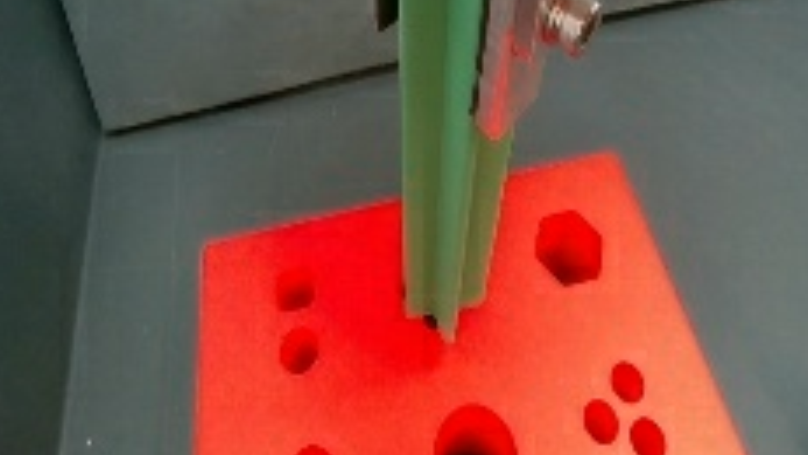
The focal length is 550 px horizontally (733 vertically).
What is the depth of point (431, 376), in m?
0.250
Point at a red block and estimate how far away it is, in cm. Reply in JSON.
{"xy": [599, 421], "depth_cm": 24.7}
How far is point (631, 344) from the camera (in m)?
0.256
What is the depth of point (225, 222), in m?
0.354
